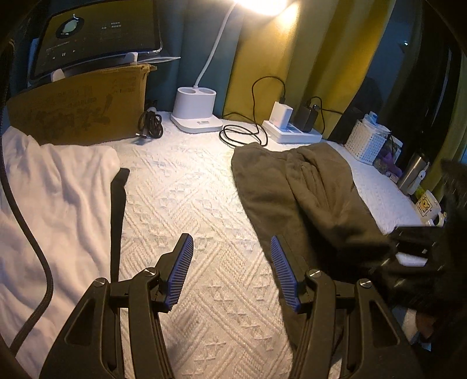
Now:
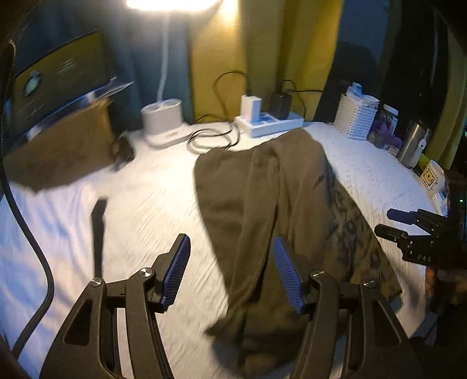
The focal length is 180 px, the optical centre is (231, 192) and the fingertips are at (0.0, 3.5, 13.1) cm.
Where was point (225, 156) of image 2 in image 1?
[263, 152]
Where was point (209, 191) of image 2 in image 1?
[250, 182]
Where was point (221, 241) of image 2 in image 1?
[265, 231]
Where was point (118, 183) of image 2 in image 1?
[144, 157]
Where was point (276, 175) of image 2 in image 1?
[309, 179]
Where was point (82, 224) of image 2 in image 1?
[99, 193]
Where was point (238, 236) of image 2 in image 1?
[281, 228]
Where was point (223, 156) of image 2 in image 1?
[261, 153]
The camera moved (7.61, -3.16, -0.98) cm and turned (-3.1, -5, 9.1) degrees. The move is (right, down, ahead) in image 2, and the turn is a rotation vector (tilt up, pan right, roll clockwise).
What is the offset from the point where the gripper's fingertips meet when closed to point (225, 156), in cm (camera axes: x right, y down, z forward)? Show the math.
Match in image 1: (263, 152)
Lens distortion: small
Without the rotation = (263, 152) rotated by (3.1, 5, -9.1) degrees = (272, 135)
Parallax in x = 272 − 225 = 47 px
Pixels from centre = 272 − 231 = 41 px
Depth = (focal length × move right − pixels from centre × move ahead) / parallax = (180 × 7.61 − 41 × (-0.98)) / 47 = (1369.8 − (-40.18)) / 47 = 1409.98 / 47 = 30.0 cm
Right of the camera ≈ -1.0 cm
Down from the camera ≈ -6.2 cm
Offset = (right, down, depth) − fingertips = (-1.0, -6.2, 30.0) − (0.0, 3.5, 13.1) = (-1.0, -9.7, 16.9) cm
Between the fingers? no
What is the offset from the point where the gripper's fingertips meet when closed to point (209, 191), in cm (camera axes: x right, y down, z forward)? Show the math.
Match in image 1: (250, 182)
Lens distortion: small
Without the rotation = (250, 182) rotated by (3.1, 5, -9.1) degrees = (263, 168)
Parallax in x = 263 − 209 = 54 px
Pixels from centre = 263 − 231 = 32 px
Depth = (focal length × move right − pixels from centre × move ahead) / parallax = (180 × 7.61 − 32 × (-0.98)) / 54 = (1369.8 − (-31.36)) / 54 = 1401.16 / 54 = 25.9 cm
Right of the camera = (x − centre x) × depth / focal length = (209 − 231) × 25.9 / 180 = -3.2 cm
Down from the camera = (y − centre y) × depth / focal length = (191 − 192) × 25.9 / 180 = -0.1 cm
Offset = (right, down, depth) − fingertips = (-3.2, -0.1, 25.9) − (0.0, 3.5, 13.1) = (-3.2, -3.6, 12.8) cm
Between the fingers? no
